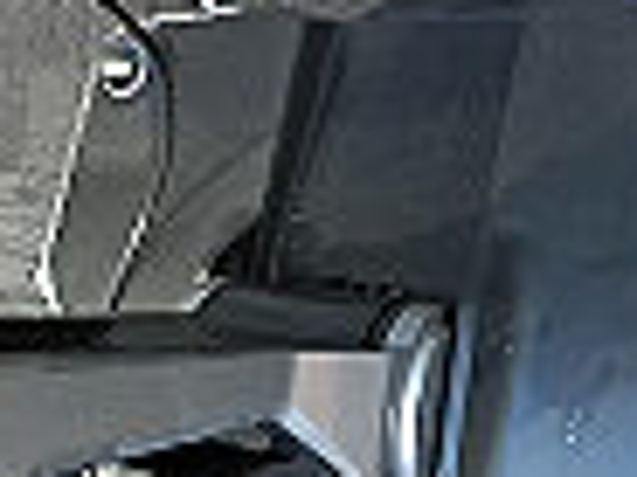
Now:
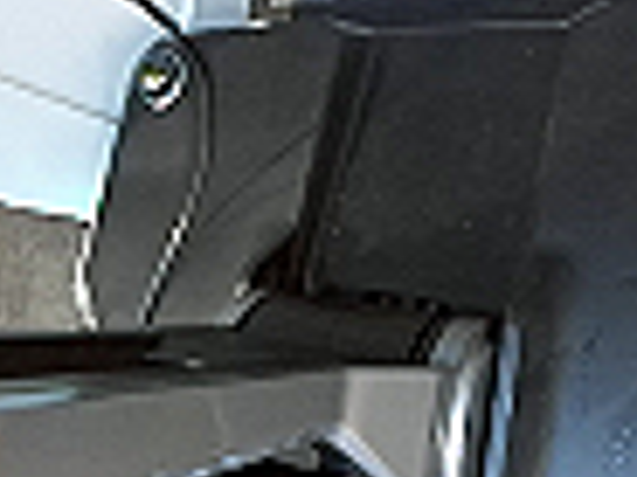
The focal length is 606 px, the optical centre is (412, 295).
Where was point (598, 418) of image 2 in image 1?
[552, 400]
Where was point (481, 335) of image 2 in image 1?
[435, 320]
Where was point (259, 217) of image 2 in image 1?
[223, 206]
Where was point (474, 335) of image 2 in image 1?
[426, 321]
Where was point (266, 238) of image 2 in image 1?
[230, 225]
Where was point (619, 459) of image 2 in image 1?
[571, 439]
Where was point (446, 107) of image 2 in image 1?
[409, 96]
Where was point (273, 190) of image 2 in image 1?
[237, 178]
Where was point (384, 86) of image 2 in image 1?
[348, 75]
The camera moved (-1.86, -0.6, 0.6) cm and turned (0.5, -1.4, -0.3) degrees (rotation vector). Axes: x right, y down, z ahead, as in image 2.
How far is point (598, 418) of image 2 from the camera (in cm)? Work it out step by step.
In image 1: (552, 400)
Lens distortion: small
Corrected for the turn = (552, 400) rotated by (-0.5, 1.4, 0.3) degrees = (567, 407)
Shift in x = 567 - 598 = -31 px
Pixels from centre = 567 - 412 = 155 px
Depth = (focal length · move right - pixels from centre · move ahead) / shift = (606 · (-1.86) - 155 · 0.6) / (-31) = (-1127.16 - 93) / (-31) = -1220.16 / (-31) = 39.4 cm
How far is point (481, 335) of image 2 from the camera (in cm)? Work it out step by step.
In image 1: (435, 320)
Lens distortion: small
Corrected for the turn = (435, 320) rotated by (-0.5, 1.4, 0.3) degrees = (450, 325)
Shift in x = 450 - 481 = -31 px
Pixels from centre = 450 - 412 = 38 px
Depth = (focal length · move right - pixels from centre · move ahead) / shift = (606 · (-1.86) - 38 · 0.6) / (-31) = (-1127.16 - 22.8) / (-31) = -1149.96 / (-31) = 37.1 cm
